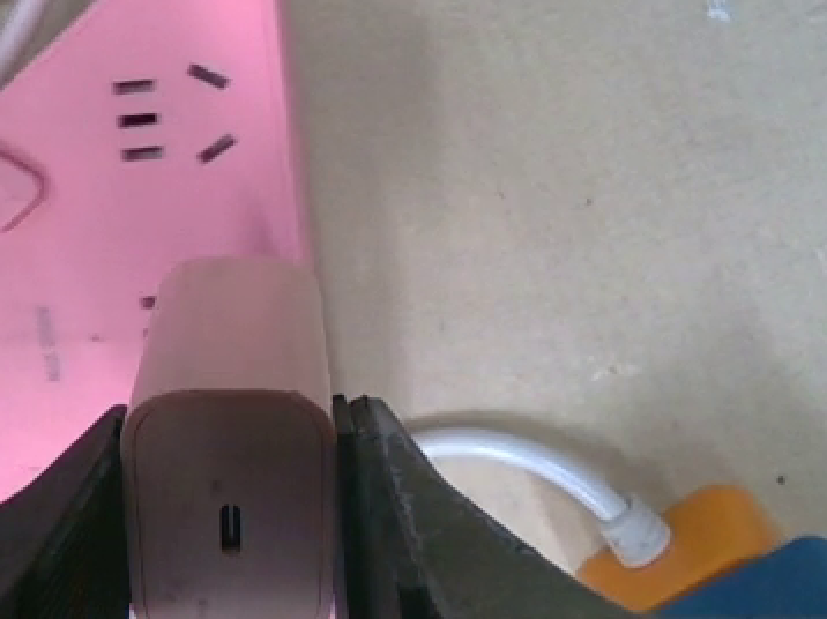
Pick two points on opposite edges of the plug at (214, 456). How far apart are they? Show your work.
Physical span ≈ 2.6 cm
Opposite edges: (123, 456), (333, 456)
Span in pixels = 333 - 123 = 210 px
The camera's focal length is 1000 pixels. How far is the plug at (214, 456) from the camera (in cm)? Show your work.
Depth = focal length * physical span / span in pixels = 1000 * 2.6 / 210 = 12.4 cm
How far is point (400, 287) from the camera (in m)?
0.238
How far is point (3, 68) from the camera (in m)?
0.239
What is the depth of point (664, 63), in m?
0.216
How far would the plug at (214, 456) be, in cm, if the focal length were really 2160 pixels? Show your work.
Depth = focal length * physical span / span in pixels = 2160 * 2.6 / 210 = 26.7 cm
